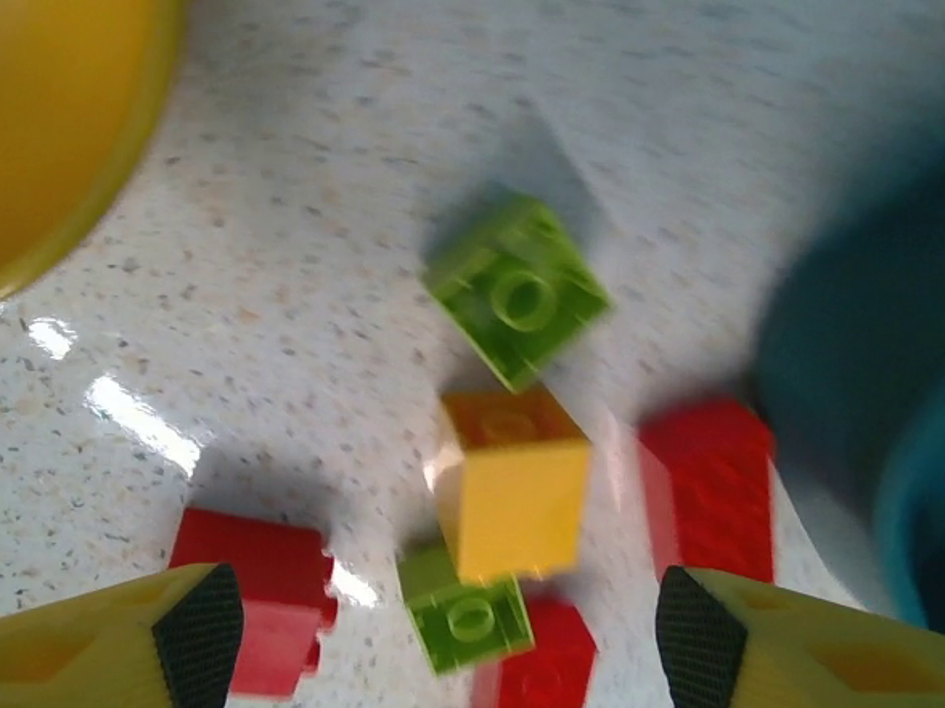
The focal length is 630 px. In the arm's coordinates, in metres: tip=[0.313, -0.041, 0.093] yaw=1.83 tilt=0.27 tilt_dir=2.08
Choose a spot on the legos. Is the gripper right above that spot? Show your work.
Legos: at (511, 506)
Going straight down, the gripper lands at: (372, 380)
Offset right in the picture ≈ 0.028 m
Offset up in the picture ≈ -0.022 m
Picture right, in the arm's axes = (cos(yaw), sin(yaw)) = (cos(1.83), sin(1.83)) = (-0.256, 0.967)
Picture up, in the arm's axes = (-sin(yaw), cos(yaw)) = (-0.967, -0.256)
Move = offset right × picture right + offset up × picture up = 0.028 × (-0.256, 0.967) + (-0.022) × (-0.967, -0.256) = (0.014, 0.033) m
New position = tip + move = (0.313, -0.041) + (0.014, 0.033) = (0.327, -0.008) m
Length of the move = √(0.014² + 0.033²) = 0.036 m
Lined up (within 0.02 m)? 0.036 ≥ 0.02, so no
